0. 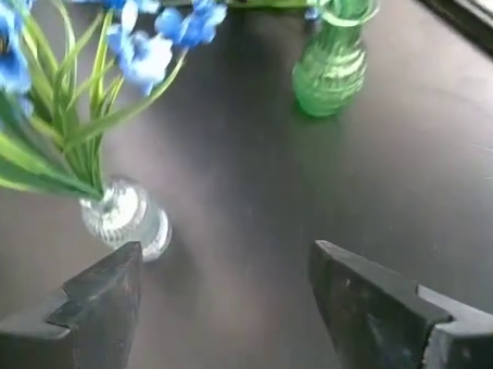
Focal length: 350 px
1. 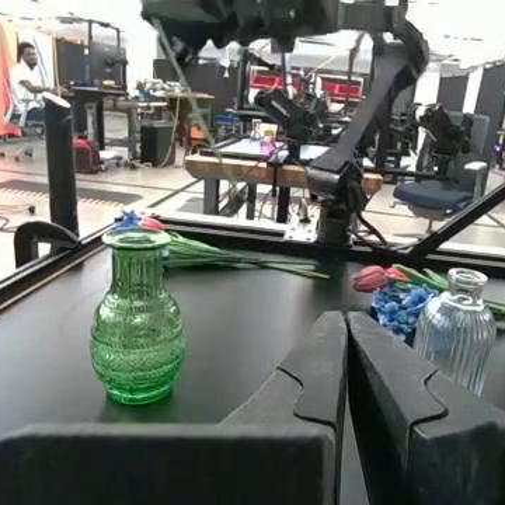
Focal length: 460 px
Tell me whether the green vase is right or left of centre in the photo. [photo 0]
Right.
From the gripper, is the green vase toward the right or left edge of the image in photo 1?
Left.
